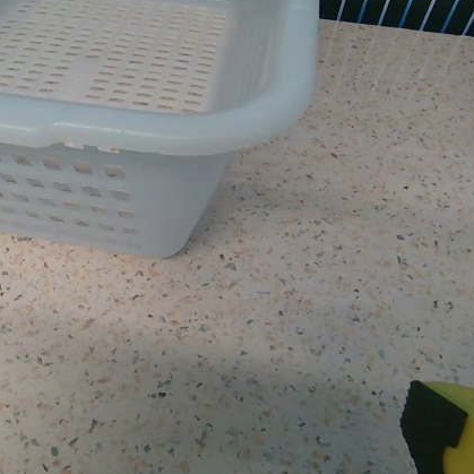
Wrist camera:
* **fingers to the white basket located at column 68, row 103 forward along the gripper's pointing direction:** 4.7 centimeters
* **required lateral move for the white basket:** left
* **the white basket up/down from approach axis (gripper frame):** 5.4 centimeters up
